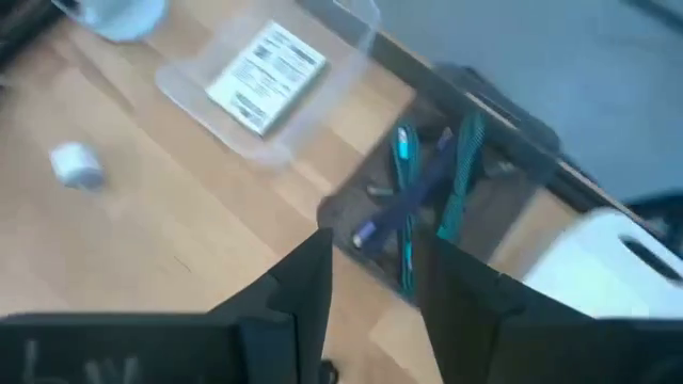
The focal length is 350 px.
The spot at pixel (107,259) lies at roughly three hundred seventy millimetres from the camera.
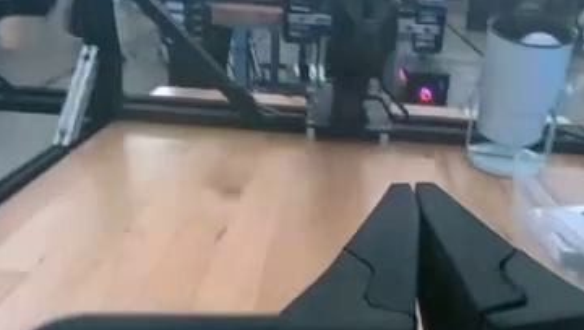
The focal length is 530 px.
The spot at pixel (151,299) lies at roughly four hundred thirty-four millimetres from the camera.
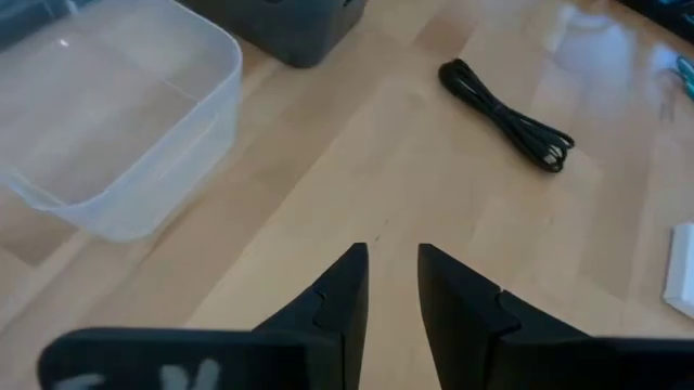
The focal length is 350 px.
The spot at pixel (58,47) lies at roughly two hundred sixty-nine millimetres from the camera.
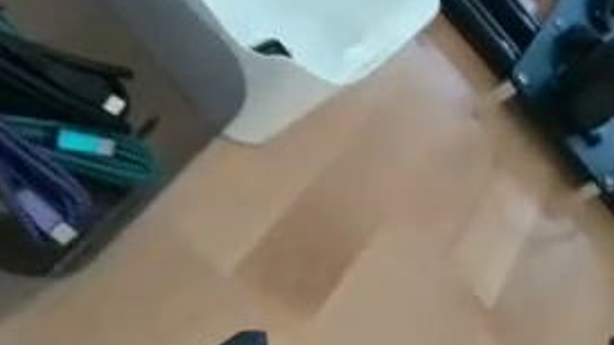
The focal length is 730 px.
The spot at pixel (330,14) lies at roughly four hundred sixty-nine millimetres from the camera.
